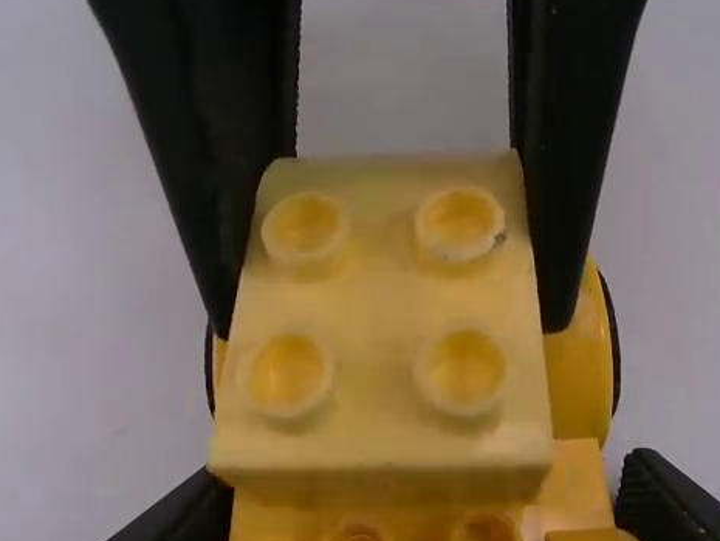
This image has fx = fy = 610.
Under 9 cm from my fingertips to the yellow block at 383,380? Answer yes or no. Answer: yes
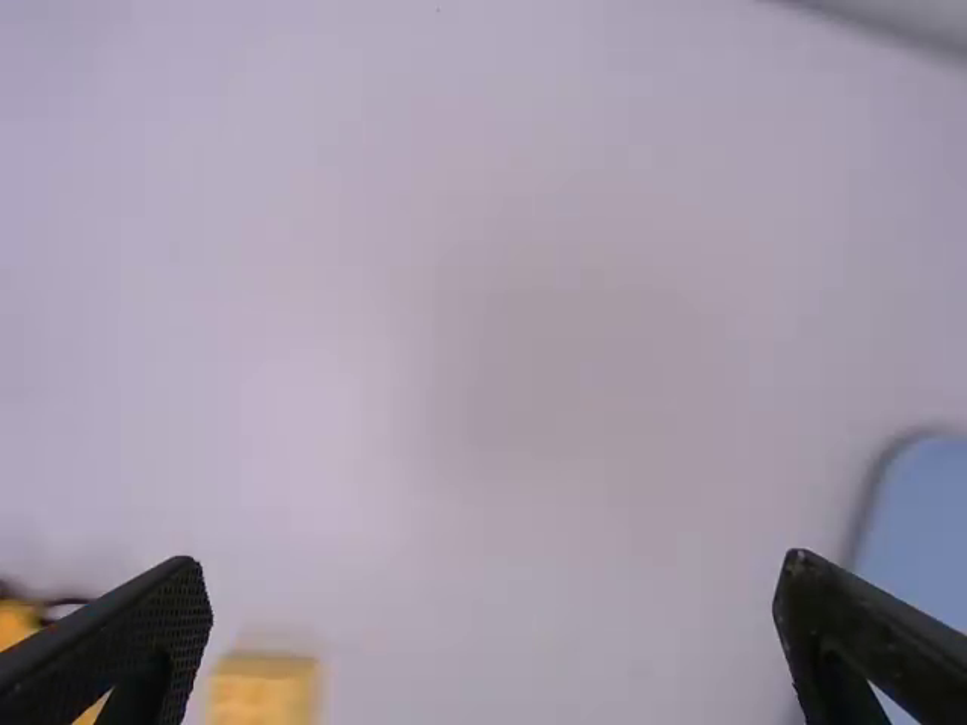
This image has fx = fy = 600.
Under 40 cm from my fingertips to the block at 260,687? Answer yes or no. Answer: yes
